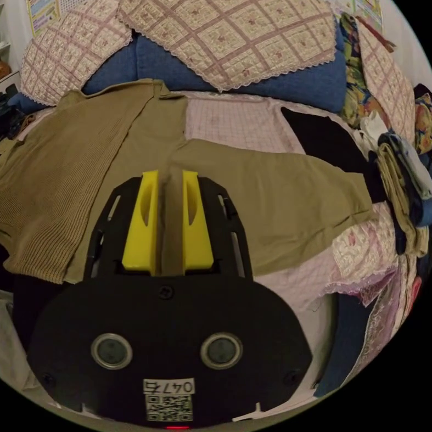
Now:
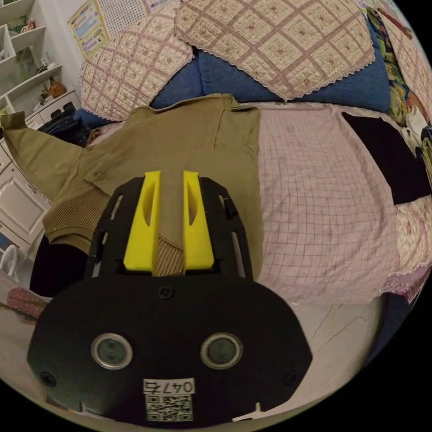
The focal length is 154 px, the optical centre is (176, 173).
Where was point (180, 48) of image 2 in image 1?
[119, 31]
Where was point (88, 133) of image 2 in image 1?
[22, 119]
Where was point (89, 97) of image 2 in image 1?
[28, 80]
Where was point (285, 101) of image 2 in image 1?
[220, 91]
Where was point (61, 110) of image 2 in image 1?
[3, 92]
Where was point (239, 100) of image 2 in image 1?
[171, 87]
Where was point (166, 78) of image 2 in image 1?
[99, 61]
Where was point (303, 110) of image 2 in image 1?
[238, 101]
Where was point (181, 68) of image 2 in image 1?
[116, 51]
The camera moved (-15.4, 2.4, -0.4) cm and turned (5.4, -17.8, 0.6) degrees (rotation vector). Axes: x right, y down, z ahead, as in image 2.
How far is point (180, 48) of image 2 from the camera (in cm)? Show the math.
Same point in image 1: (119, 31)
Lens distortion: too large to triangulate
Estimated depth: about 82.2 cm
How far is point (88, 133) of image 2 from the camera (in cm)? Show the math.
Same point in image 1: (22, 119)
Lens distortion: too large to triangulate
Estimated depth: about 119.8 cm
